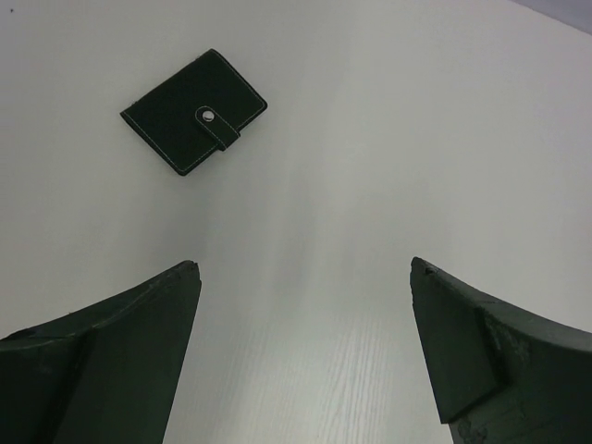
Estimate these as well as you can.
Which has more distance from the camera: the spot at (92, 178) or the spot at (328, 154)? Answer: The farther one is the spot at (328, 154).
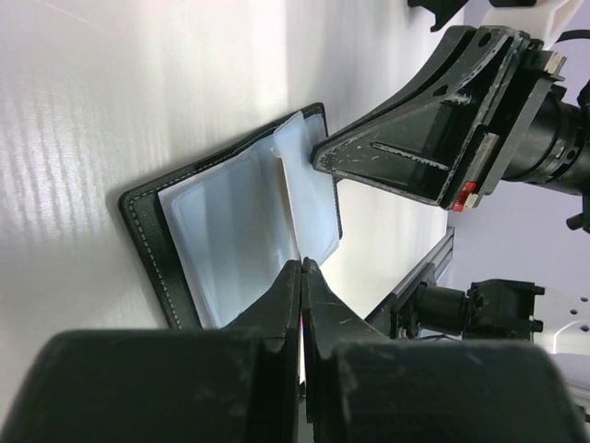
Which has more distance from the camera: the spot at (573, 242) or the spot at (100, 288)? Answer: The farther one is the spot at (573, 242).
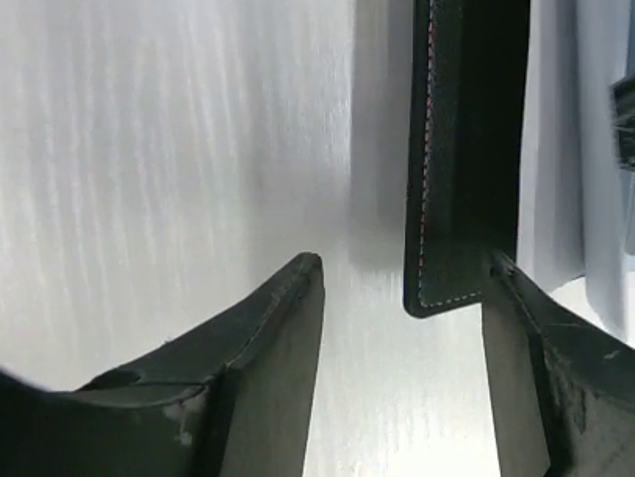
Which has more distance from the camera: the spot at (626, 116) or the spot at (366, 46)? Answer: The farther one is the spot at (366, 46).
